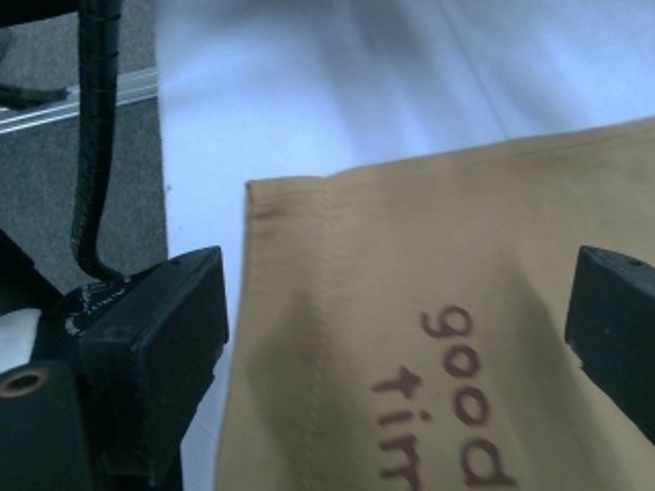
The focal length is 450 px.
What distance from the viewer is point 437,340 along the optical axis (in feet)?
0.37

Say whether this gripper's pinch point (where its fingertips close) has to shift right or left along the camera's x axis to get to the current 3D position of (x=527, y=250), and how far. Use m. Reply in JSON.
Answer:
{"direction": "right", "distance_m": 0.039}

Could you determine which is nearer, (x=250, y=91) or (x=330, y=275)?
(x=330, y=275)

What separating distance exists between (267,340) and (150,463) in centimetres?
5.2

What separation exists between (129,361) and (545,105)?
13.8cm

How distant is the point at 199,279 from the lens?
0.08 m

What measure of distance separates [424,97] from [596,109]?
2.17 inches

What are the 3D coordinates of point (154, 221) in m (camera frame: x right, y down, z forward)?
(-0.336, -0.046, 0.889)

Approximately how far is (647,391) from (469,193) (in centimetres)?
7.2

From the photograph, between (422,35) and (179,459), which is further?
(422,35)

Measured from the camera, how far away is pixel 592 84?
141 millimetres

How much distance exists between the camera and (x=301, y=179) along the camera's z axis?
0.14 m

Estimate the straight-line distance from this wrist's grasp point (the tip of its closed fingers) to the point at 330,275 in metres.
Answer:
0.02

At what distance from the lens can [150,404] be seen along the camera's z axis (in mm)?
66

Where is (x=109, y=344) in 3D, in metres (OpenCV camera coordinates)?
(-0.030, 0.014, 0.063)

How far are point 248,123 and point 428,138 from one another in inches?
2.31

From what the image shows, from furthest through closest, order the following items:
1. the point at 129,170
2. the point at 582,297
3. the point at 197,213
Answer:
the point at 129,170
the point at 197,213
the point at 582,297

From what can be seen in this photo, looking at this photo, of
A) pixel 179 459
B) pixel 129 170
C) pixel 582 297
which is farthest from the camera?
pixel 129 170

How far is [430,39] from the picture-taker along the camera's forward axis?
6.11 inches

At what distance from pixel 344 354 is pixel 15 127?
45.55 inches

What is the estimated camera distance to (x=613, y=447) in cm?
9.8

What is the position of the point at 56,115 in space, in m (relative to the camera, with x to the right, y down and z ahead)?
(-0.596, -0.287, 1.014)

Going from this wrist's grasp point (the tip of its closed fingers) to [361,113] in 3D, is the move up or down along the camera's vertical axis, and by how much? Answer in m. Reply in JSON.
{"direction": "up", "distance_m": 0.050}

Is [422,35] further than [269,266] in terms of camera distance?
Yes

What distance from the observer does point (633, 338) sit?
0.07m

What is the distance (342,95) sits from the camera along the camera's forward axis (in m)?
0.15

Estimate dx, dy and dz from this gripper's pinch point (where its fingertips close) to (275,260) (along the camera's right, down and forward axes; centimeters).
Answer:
(-3.1, -0.2, 1.5)
